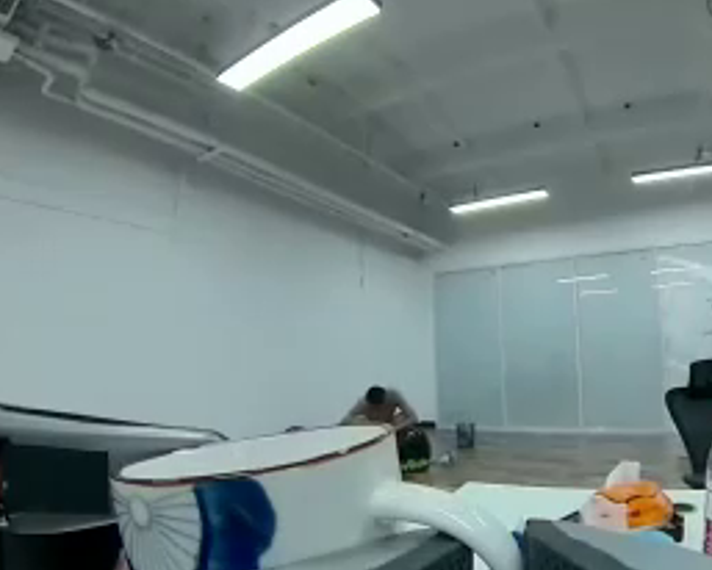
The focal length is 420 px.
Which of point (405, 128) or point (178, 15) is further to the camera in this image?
point (405, 128)

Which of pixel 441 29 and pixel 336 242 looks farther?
pixel 336 242

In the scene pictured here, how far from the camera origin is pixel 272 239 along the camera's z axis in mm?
4585

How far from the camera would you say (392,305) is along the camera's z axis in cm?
573.8

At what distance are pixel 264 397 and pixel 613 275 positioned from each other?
170.57 inches

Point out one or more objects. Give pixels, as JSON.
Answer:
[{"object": "cup", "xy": [261, 507]}]

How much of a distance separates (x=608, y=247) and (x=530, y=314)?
4.522ft

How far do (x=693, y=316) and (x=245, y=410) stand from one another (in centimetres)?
508.7

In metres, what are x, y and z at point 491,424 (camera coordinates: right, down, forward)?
(1.786, 1.936, 5.344)

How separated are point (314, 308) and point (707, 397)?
4.037 metres

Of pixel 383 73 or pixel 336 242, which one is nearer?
pixel 383 73

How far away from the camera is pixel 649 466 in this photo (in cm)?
302.6

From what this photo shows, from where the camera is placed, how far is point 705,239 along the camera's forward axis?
152.69 inches

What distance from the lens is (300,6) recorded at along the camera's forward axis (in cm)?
314.5

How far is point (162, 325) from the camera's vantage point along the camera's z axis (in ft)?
12.120

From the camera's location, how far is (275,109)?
3597mm

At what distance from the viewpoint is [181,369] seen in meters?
3.749

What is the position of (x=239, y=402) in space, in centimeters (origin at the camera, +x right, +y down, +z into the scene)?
(-114.1, 109.6, 408.1)
